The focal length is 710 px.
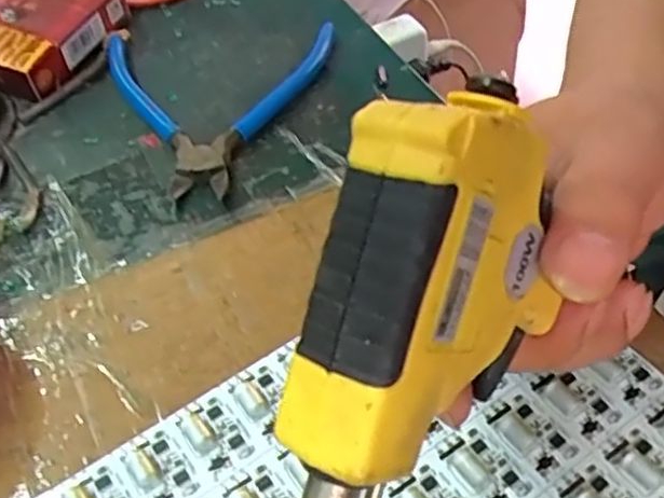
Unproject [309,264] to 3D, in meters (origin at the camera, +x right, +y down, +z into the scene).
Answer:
(-0.010, 0.007, 0.312)

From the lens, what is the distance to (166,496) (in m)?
0.245

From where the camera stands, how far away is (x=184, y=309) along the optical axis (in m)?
0.302

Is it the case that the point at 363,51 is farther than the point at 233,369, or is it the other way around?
the point at 363,51

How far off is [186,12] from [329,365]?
14.49 inches

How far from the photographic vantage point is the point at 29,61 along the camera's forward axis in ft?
1.292

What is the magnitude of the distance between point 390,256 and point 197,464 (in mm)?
144

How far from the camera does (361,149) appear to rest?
0.154 m

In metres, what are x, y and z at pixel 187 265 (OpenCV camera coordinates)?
(-0.065, 0.008, 0.320)

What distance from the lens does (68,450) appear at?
262mm

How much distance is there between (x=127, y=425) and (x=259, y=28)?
0.269 m

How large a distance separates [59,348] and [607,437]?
0.217 metres

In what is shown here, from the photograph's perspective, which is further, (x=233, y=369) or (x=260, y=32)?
(x=260, y=32)

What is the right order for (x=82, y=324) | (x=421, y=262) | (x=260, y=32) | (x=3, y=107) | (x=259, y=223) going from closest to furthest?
(x=421, y=262)
(x=82, y=324)
(x=259, y=223)
(x=3, y=107)
(x=260, y=32)

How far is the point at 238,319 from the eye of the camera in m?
0.295

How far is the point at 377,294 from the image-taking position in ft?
0.481

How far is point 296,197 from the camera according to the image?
34.5 centimetres

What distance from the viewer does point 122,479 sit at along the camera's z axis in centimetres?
25.1

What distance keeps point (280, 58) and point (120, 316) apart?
193 millimetres

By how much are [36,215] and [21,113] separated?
0.269 ft

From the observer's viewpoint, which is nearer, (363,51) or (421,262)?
(421,262)

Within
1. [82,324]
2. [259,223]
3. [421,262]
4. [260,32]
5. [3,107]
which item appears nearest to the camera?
[421,262]

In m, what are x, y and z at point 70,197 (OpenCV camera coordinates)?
(-0.129, -0.025, 0.358)
